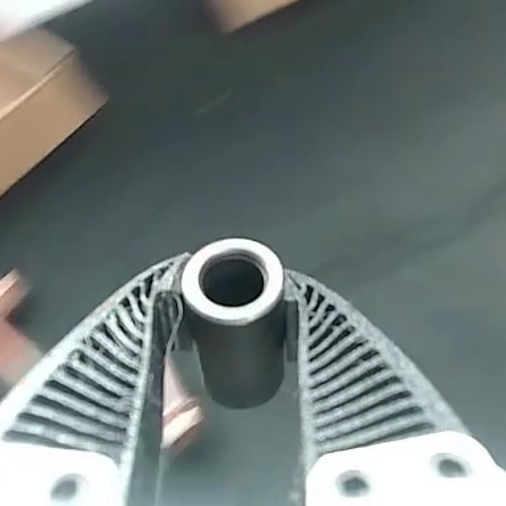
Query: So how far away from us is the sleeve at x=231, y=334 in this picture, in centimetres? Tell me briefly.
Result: The sleeve at x=231, y=334 is at a depth of 11.4cm.
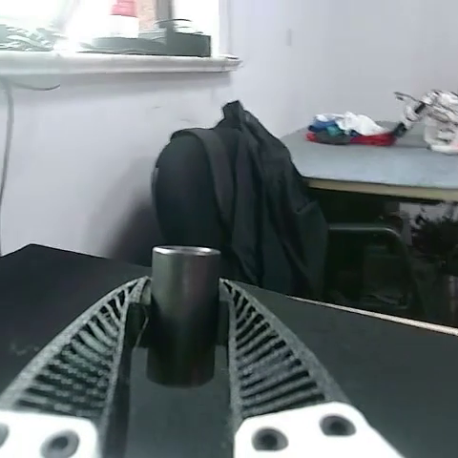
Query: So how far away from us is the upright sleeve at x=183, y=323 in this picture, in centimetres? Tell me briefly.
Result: The upright sleeve at x=183, y=323 is at a depth of 12.3cm.
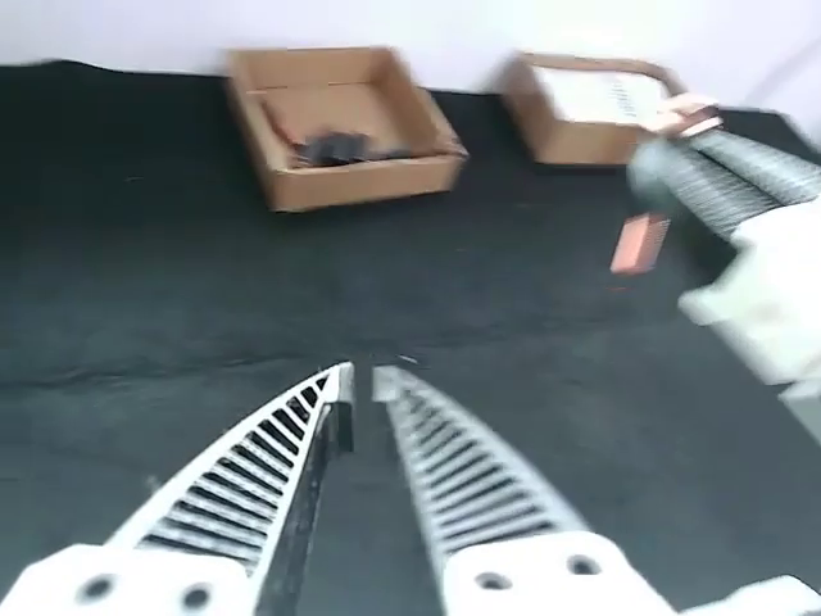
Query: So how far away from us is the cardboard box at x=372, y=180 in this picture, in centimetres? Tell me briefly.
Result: The cardboard box at x=372, y=180 is at a depth of 44.2cm.
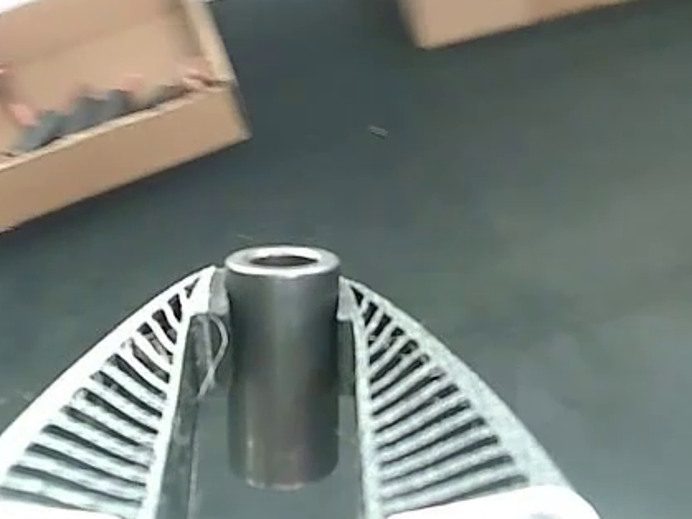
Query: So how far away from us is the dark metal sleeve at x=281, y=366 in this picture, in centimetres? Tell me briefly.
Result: The dark metal sleeve at x=281, y=366 is at a depth of 12.4cm.
